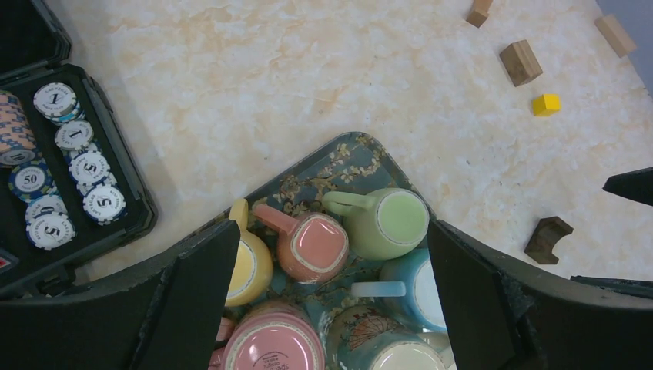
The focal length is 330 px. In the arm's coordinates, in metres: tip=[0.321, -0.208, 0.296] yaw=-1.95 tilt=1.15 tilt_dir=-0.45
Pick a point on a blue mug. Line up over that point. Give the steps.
Blue mug: at (406, 289)
Where the gripper would land: (304, 255)
Gap right in the picture: about 0.106 m
Gap up in the picture: about -0.031 m
Picture right, in the arm's axes = (cos(yaw), sin(yaw)) = (cos(-1.95), sin(-1.95)) = (-0.370, -0.929)
Picture up, in the arm's axes = (-sin(yaw), cos(yaw)) = (0.929, -0.370)
Move = gap right * picture right + gap up * picture up = 0.106 * (-0.370, -0.929) + (-0.031) * (0.929, -0.370) = (-0.068, -0.087) m
Goal = tip + move = (0.321, -0.208) + (-0.068, -0.087) = (0.253, -0.295) m
Distance to move = sqrt((-0.068)^2 + (-0.087)^2) = 0.110 m
Lined up to begin with (within 0.02 m)? 0.110 >= 0.02, so no
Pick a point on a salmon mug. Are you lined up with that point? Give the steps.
Salmon mug: at (313, 242)
Where the gripper would land: (304, 255)
Gap right in the picture: about 0.008 m
Gap up in the picture: about 0.012 m
Picture right, in the arm's axes = (cos(yaw), sin(yaw)) = (cos(-1.95), sin(-1.95)) = (-0.370, -0.929)
Picture up, in the arm's axes = (-sin(yaw), cos(yaw)) = (0.929, -0.370)
Move = gap right * picture right + gap up * picture up = 0.008 * (-0.370, -0.929) + 0.012 * (0.929, -0.370) = (0.008, -0.012) m
Goal = tip + move = (0.321, -0.208) + (0.008, -0.012) = (0.329, -0.220) m
Distance to move = sqrt(0.008^2 + (-0.012)^2) = 0.014 m
Lined up (within 0.02 m)? 0.014 < 0.02, so yes
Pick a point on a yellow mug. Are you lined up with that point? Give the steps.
Yellow mug: at (252, 270)
Where the gripper would land: (304, 255)
Gap right in the picture: about -0.046 m
Gap up in the picture: about -0.014 m
Picture right, in the arm's axes = (cos(yaw), sin(yaw)) = (cos(-1.95), sin(-1.95)) = (-0.370, -0.929)
Picture up, in the arm's axes = (-sin(yaw), cos(yaw)) = (0.929, -0.370)
Move = gap right * picture right + gap up * picture up = -0.046 * (-0.370, -0.929) + (-0.014) * (0.929, -0.370) = (0.004, 0.048) m
Goal = tip + move = (0.321, -0.208) + (0.004, 0.048) = (0.325, -0.160) m
Distance to move = sqrt(0.004^2 + 0.048^2) = 0.048 m
Lined up (within 0.02 m)? 0.048 >= 0.02, so no
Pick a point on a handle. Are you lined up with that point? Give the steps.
Handle: at (377, 288)
Where the gripper would land: (304, 255)
Gap right in the picture: about 0.081 m
Gap up in the picture: about -0.031 m
Picture right, in the arm's axes = (cos(yaw), sin(yaw)) = (cos(-1.95), sin(-1.95)) = (-0.370, -0.929)
Picture up, in the arm's axes = (-sin(yaw), cos(yaw)) = (0.929, -0.370)
Move = gap right * picture right + gap up * picture up = 0.081 * (-0.370, -0.929) + (-0.031) * (0.929, -0.370) = (-0.059, -0.064) m
Goal = tip + move = (0.321, -0.208) + (-0.059, -0.064) = (0.262, -0.272) m
Distance to move = sqrt((-0.059)^2 + (-0.064)^2) = 0.087 m
Lined up (within 0.02 m)? 0.087 >= 0.02, so no
